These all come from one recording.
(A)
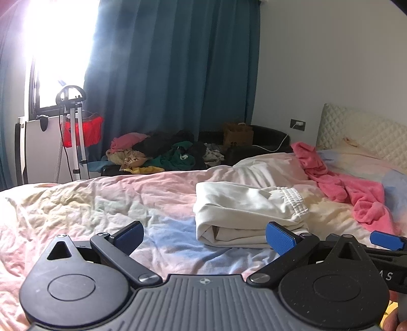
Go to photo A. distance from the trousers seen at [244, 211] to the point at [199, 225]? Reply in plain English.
Going straight from the trousers seen at [244, 211] to the point at [199, 225] covers 12.0 cm.
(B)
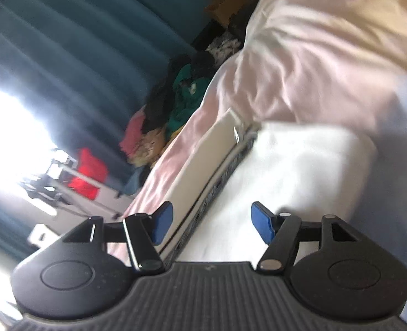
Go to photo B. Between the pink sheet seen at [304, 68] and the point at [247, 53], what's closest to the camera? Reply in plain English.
Weighing the pink sheet seen at [304, 68] against the point at [247, 53] for camera distance, the nearer is the pink sheet seen at [304, 68].
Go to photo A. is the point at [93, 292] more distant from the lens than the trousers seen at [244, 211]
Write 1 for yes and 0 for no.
0
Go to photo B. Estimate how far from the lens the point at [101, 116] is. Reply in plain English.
Relative to the camera, the point at [101, 116] sits at a depth of 133.5 cm.
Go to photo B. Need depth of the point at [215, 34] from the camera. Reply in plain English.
The z-distance from the camera to the point at [215, 34] is 131.6 cm.
